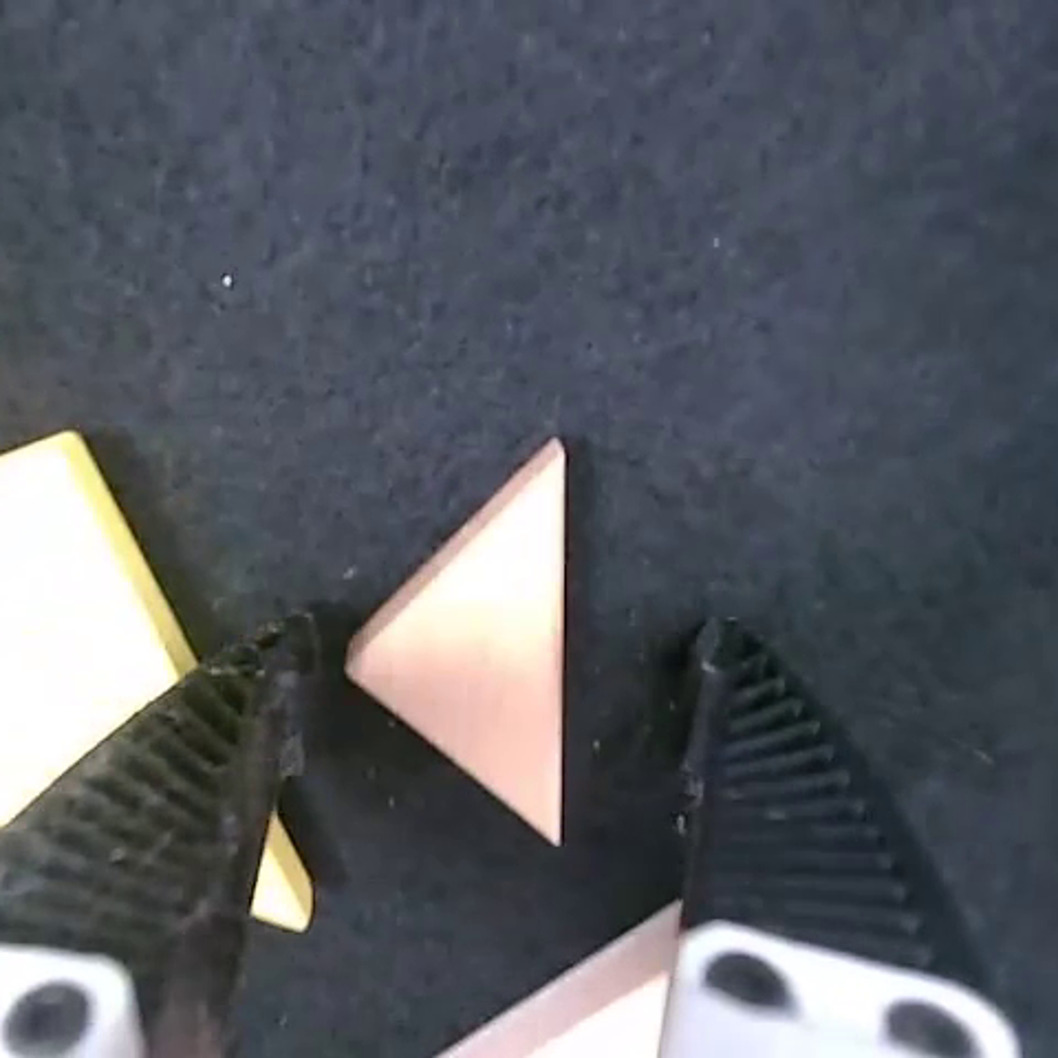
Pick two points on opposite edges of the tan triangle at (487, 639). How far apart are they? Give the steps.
Physical size ≈ 2.6 cm
Edges: (356, 638), (563, 641)
Apparent size = sqrt((563 - 356)^2 + (641 - 638)^2) = 207 px
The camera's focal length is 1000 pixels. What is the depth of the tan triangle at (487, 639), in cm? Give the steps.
Distance from the camera = focal length * physical size / apparent size = 1000 * 2.6 / 207 = 12.6 cm
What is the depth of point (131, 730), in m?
0.105
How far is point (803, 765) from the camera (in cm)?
10.1
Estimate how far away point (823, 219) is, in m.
0.109
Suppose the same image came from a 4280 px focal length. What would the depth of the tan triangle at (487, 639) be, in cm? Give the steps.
Distance from the camera = focal length * physical size / apparent size = 4280 * 2.6 / 207 = 53.8 cm
